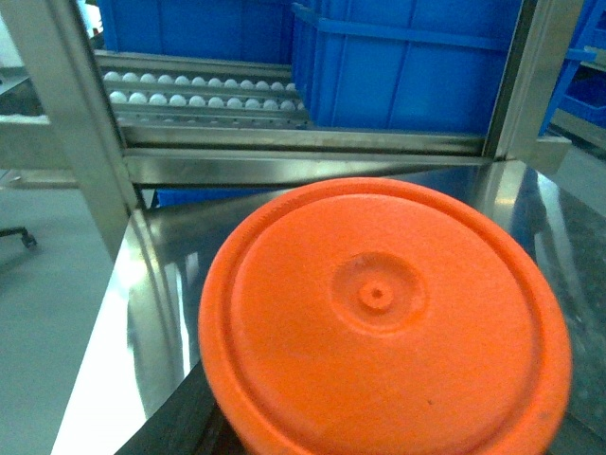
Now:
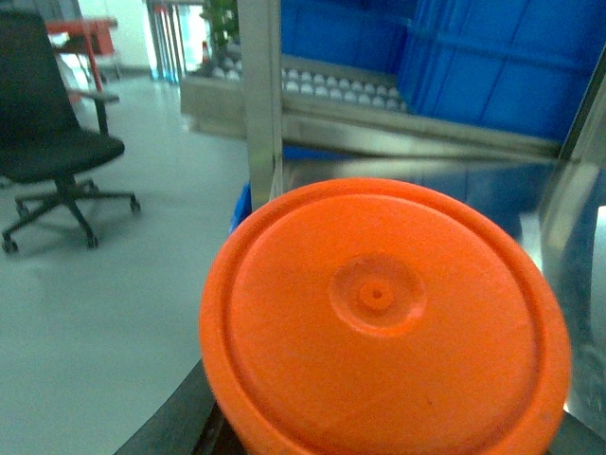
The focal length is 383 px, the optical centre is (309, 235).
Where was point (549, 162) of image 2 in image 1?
[473, 164]
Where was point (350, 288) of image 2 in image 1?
moved
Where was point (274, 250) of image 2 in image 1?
moved
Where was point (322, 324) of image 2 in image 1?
moved
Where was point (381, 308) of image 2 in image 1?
moved
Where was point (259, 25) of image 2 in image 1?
[47, 35]
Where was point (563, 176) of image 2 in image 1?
[490, 184]
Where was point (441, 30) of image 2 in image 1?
[323, 18]
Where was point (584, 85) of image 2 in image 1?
[499, 68]
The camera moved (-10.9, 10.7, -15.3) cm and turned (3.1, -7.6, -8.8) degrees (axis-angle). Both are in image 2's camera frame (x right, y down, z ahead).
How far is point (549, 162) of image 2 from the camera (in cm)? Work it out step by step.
In image 1: (473, 164)
Lens distortion: small
Without the rotation = (473, 164) rotated by (-3.1, 7.6, 8.8) degrees = (544, 212)
Disparity in y = 212 - 162 = 50 px
Pixels from centre = 212 - 235 = -23 px
Depth = (focal length * move down - pixels from centre * move ahead) / disparity = (383 * 10.7 - (-23) * (-15.3)) / 50 = (4098.1 - 351.9) / 50 = 3746.2 / 50 = 74.9 cm
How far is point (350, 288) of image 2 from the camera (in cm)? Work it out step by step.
In image 1: it moved, so can't triangulate
Estimated depth ≈ 6.5 cm
